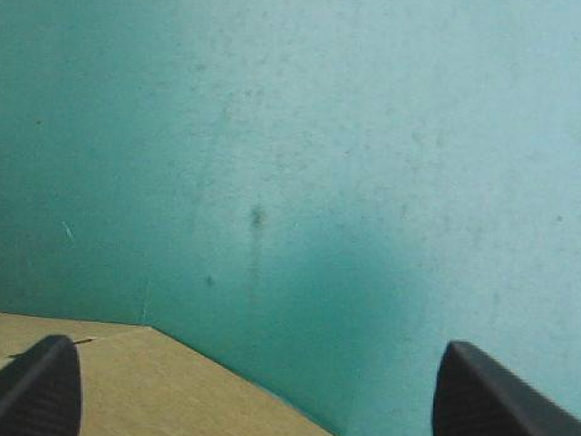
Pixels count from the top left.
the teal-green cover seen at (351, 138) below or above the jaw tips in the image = above
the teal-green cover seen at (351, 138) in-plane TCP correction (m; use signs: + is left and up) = -0.05, +0.01
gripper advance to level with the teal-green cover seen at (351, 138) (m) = 0.18
